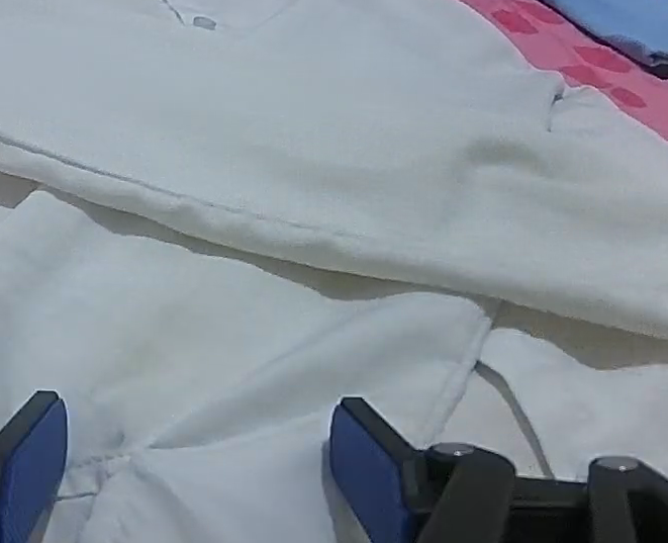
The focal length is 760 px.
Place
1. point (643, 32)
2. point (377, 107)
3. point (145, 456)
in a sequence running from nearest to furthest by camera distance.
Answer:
point (145, 456) → point (377, 107) → point (643, 32)

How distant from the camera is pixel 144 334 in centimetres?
17.2

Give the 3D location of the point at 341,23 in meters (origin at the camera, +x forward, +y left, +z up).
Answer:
(0.388, -0.006, 0.131)

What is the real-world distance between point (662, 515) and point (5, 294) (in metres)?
0.144

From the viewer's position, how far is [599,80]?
48.9 centimetres

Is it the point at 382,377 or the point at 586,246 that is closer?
the point at 382,377

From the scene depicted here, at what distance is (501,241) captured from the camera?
239 mm

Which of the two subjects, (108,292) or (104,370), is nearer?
(104,370)

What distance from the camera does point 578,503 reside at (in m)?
0.097

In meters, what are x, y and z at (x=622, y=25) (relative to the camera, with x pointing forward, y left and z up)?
(0.580, -0.249, 0.200)

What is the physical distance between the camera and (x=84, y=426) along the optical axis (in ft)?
0.487

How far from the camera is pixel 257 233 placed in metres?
0.200

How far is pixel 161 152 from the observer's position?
8.70 inches

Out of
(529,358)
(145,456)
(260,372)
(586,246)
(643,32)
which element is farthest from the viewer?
(643,32)

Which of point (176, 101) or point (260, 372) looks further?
point (176, 101)

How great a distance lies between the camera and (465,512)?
3.46 inches

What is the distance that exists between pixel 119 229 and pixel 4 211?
0.113 feet

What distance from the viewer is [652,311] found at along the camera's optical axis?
224mm

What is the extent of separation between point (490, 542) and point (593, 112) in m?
0.353

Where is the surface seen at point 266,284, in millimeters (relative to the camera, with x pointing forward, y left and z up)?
(197, 18, -3)

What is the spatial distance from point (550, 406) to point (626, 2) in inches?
22.71

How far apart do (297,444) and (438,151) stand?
5.59 inches

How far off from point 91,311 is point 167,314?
0.73 inches
